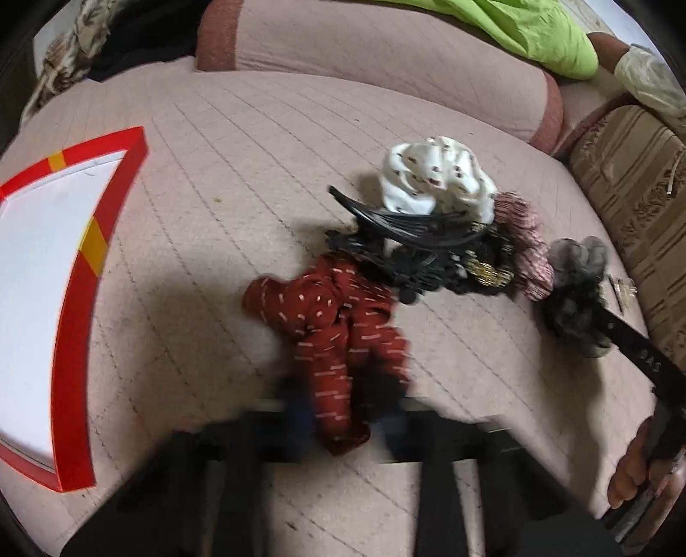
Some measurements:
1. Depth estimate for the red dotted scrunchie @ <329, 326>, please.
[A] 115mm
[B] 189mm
[A] 115mm
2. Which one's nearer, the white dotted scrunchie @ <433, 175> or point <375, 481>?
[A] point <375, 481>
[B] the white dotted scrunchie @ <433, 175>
[A] point <375, 481>
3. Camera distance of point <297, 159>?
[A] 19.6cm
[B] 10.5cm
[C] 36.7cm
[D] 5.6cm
[A] 19.6cm
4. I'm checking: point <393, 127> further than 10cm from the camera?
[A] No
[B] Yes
[B] Yes
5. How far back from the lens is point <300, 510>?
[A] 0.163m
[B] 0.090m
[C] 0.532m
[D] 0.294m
[B] 0.090m
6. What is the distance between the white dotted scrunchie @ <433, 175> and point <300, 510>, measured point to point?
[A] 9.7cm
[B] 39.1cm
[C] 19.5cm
[C] 19.5cm
